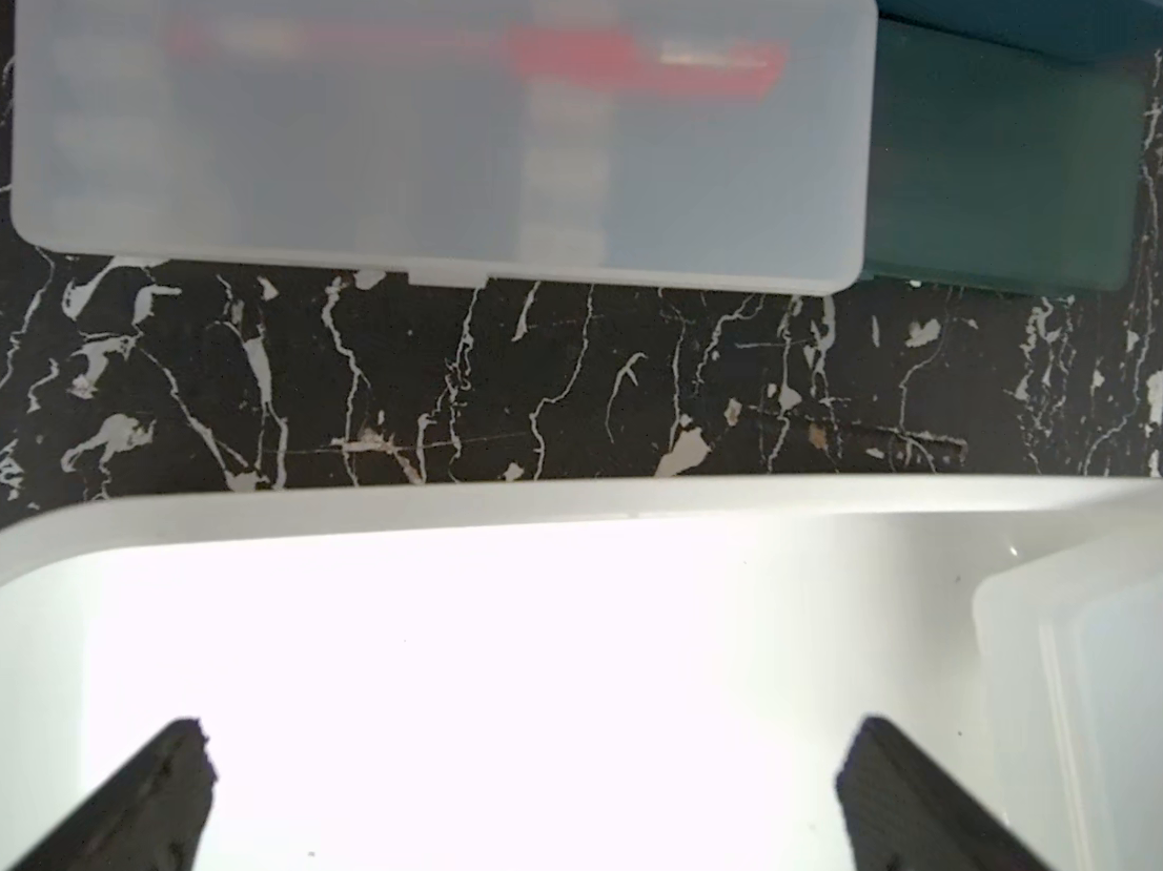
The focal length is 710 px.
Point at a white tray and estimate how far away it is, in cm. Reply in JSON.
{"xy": [473, 650], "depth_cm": 20.2}
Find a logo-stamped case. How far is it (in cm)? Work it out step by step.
Position in the image: (441, 102)
Opposite edges: (14, 85), (868, 151)
Apparent span = √((868 − 14)² + (151 − 85)²) = 857 px
Physical span ≈ 19.2 cm
Distance from the camera = focal length × physical span ÷ apparent span = 710 × 19.2 ÷ 857 = 15.9 cm
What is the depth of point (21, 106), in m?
0.155
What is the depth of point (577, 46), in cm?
16.3
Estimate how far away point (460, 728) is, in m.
0.202
